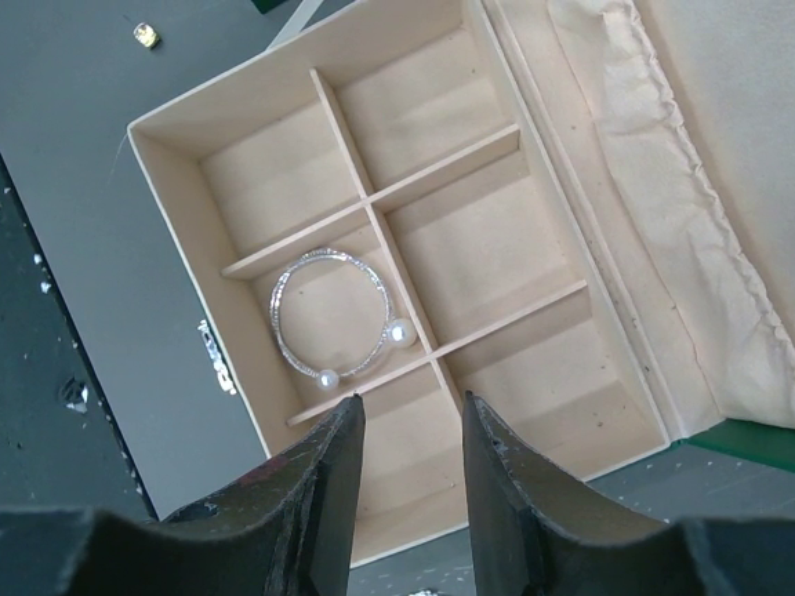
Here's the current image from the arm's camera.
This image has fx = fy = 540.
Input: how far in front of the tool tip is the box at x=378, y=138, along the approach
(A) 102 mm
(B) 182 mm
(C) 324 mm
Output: (B)
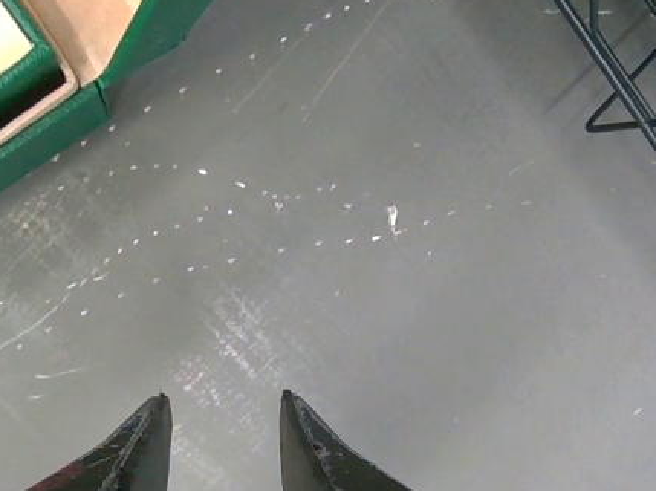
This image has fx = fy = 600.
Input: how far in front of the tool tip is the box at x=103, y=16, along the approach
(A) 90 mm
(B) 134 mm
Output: (A)
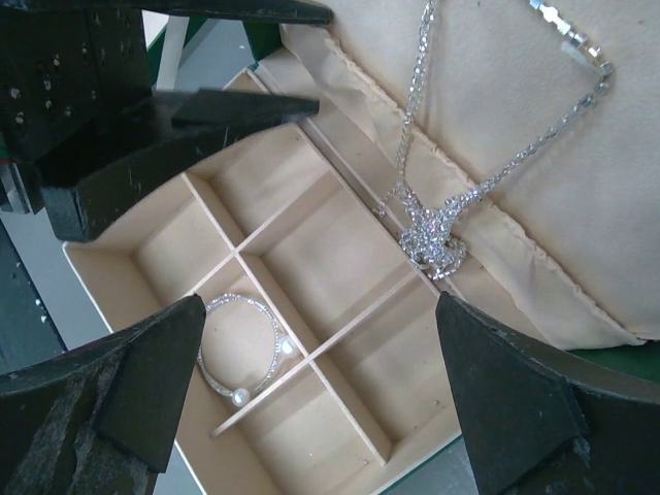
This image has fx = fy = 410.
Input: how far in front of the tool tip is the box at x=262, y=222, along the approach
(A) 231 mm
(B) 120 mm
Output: (B)
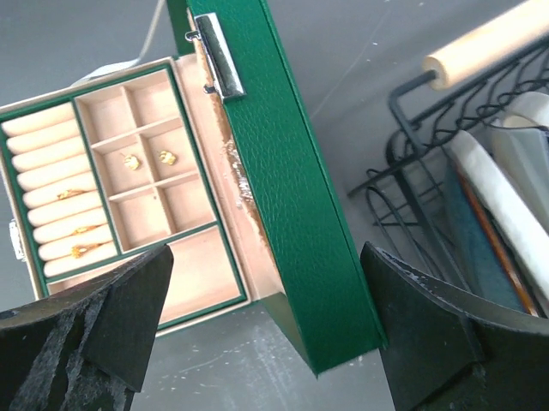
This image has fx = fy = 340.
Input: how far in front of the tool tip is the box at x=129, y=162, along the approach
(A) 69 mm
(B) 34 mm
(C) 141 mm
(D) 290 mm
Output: (C)
